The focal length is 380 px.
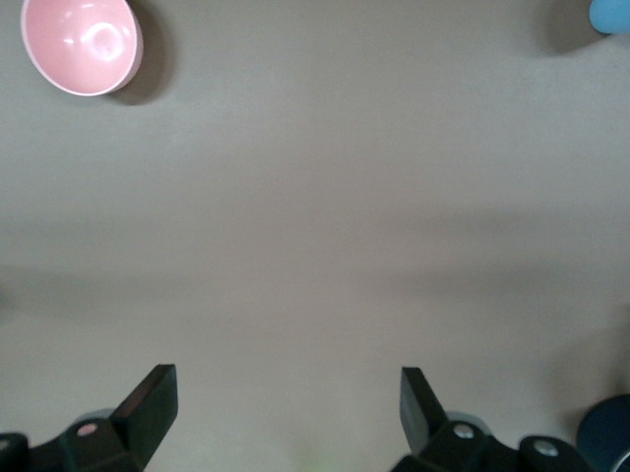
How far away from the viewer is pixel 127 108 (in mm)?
507

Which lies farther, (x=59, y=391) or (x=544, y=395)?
(x=59, y=391)

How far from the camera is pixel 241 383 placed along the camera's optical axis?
0.608m

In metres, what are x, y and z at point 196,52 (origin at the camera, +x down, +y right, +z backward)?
(-0.237, -0.155, -0.483)

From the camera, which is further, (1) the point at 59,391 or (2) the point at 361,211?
(1) the point at 59,391

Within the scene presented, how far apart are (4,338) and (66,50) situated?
1.526 feet

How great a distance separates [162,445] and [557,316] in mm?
671

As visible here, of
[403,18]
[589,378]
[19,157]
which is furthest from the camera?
[589,378]

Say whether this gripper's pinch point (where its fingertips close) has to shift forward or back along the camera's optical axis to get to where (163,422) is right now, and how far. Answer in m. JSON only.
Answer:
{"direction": "back", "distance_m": 0.026}

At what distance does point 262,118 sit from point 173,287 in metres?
0.282

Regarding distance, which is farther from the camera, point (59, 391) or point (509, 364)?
point (59, 391)

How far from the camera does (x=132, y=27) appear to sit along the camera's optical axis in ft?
1.412

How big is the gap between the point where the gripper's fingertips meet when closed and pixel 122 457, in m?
0.083

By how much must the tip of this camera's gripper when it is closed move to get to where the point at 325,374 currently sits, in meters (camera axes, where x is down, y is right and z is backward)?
(0.154, 0.023, -0.431)

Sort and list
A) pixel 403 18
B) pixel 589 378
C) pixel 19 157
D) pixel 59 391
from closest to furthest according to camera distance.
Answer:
pixel 403 18, pixel 19 157, pixel 589 378, pixel 59 391

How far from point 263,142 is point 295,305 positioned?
0.239 meters

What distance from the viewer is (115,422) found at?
0.113 meters

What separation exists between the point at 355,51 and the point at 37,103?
1.418 feet

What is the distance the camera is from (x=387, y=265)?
1.780ft

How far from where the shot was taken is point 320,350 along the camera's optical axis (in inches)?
23.02

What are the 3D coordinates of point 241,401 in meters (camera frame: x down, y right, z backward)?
(0.268, -0.124, -0.618)

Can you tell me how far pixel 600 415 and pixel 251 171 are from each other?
0.629 meters

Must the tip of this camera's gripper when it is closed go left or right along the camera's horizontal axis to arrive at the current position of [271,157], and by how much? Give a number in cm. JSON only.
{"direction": "left", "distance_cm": 5.2}

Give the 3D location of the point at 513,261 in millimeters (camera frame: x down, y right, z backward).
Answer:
(33, 274, -530)

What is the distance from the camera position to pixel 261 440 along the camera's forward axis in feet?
2.086

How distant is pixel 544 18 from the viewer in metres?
0.452

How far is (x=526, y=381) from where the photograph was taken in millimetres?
578
